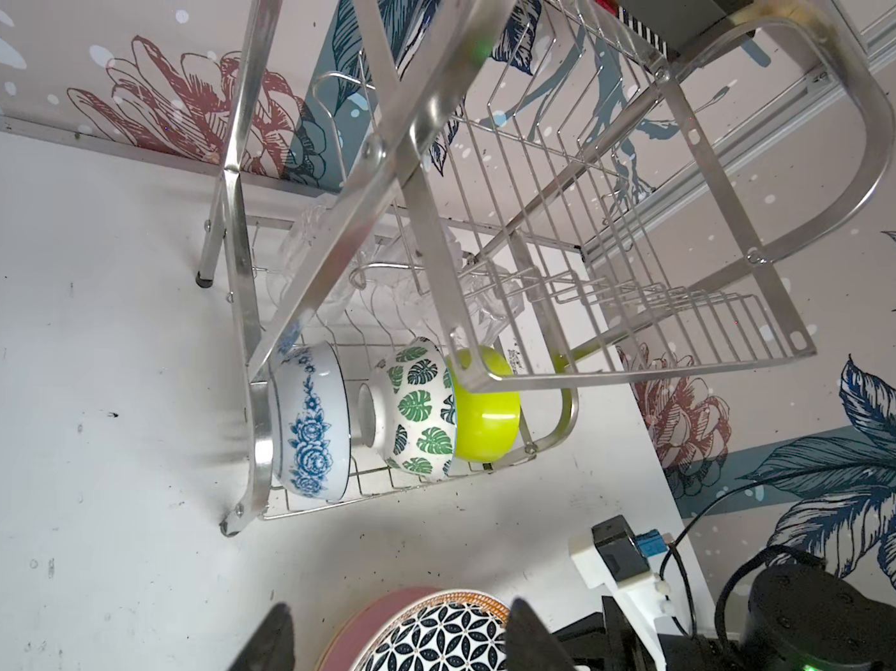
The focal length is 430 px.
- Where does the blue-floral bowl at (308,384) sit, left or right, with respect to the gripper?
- Left.
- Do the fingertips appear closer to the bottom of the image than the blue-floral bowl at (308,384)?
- Yes.
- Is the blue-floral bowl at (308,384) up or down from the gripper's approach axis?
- Down.
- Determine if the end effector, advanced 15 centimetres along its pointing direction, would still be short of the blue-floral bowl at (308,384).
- Yes.
